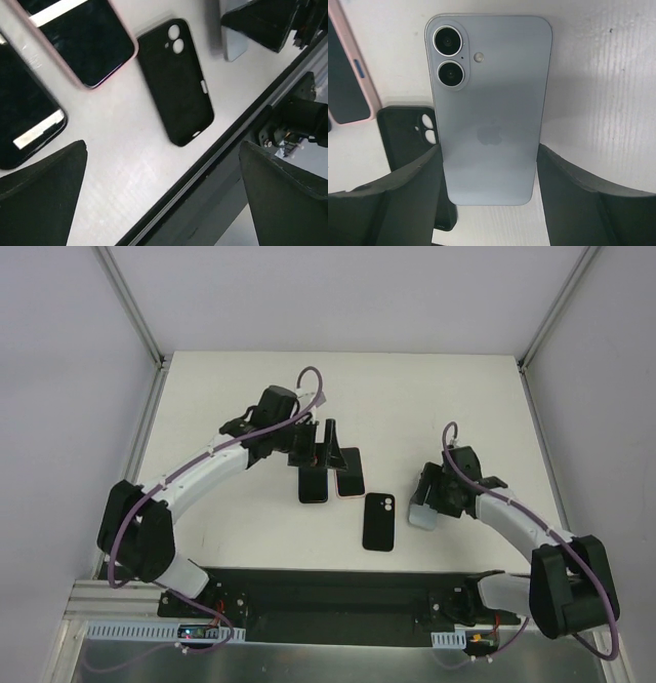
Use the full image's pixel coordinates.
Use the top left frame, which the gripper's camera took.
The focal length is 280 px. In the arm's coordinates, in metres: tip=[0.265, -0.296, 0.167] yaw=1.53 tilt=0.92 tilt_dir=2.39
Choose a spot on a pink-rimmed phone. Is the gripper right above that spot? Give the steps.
Pink-rimmed phone: at (54, 11)
Going straight down, the gripper lands at: (63, 105)
Gap right in the picture ≈ -0.002 m
Gap up in the picture ≈ 0.081 m
Picture right, in the arm's axes = (cos(yaw), sin(yaw)) = (cos(1.53), sin(1.53)) = (0.041, 0.999)
Picture up, in the arm's axes = (-sin(yaw), cos(yaw)) = (-0.999, 0.041)
Move = gap right × picture right + gap up × picture up = -0.002 × (0.041, 0.999) + 0.081 × (-0.999, 0.041) = (-0.081, 0.001) m
Target = tip + move = (0.265, -0.296) + (-0.081, 0.001) = (0.184, -0.295) m
Length of the move = √((-0.081)² + 0.001²) = 0.081 m
Lined up (within 0.02 m)? 0.081 ≥ 0.02, so no
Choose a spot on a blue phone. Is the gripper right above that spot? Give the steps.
Blue phone: at (234, 4)
Going straight down, the gripper lands at: (63, 105)
Gap right in the picture ≈ 0.207 m
Gap up in the picture ≈ 0.102 m
Picture right, in the arm's axes = (cos(yaw), sin(yaw)) = (cos(1.53), sin(1.53)) = (0.041, 0.999)
Picture up, in the arm's axes = (-sin(yaw), cos(yaw)) = (-0.999, 0.041)
Move = gap right × picture right + gap up × picture up = 0.207 × (0.041, 0.999) + 0.102 × (-0.999, 0.041) = (-0.093, 0.211) m
Target = tip + move = (0.265, -0.296) + (-0.093, 0.211) = (0.172, -0.085) m
Length of the move = √((-0.093)² + 0.211²) = 0.231 m
Lined up (within 0.02 m)? 0.231 ≥ 0.02, so no
